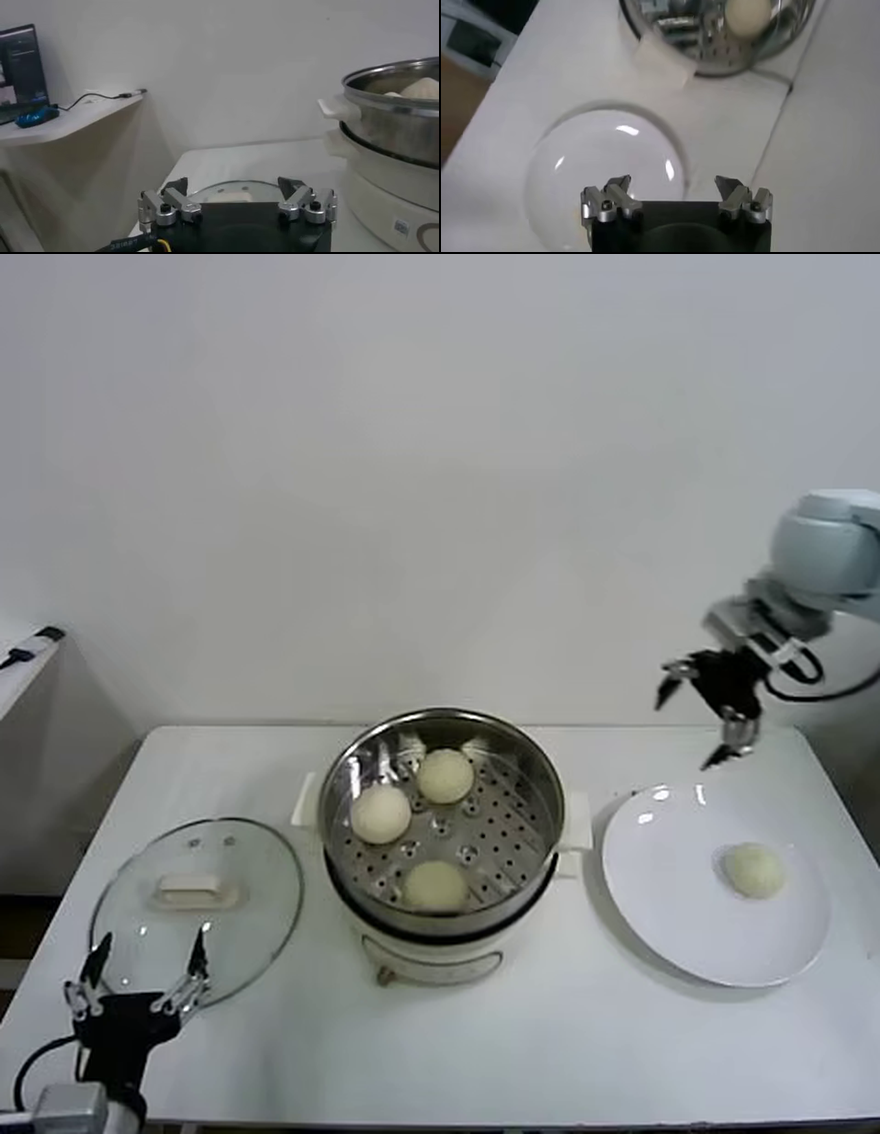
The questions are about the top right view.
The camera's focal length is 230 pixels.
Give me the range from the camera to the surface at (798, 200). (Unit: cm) Estimated at 51.2cm.
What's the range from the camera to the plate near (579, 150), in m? 0.457m.
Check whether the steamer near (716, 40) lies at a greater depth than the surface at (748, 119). no
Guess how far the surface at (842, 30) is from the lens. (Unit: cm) 51.7cm from the camera.
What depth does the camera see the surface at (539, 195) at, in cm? The camera is 44.1cm from the surface at (539, 195).
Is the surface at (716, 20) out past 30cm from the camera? yes
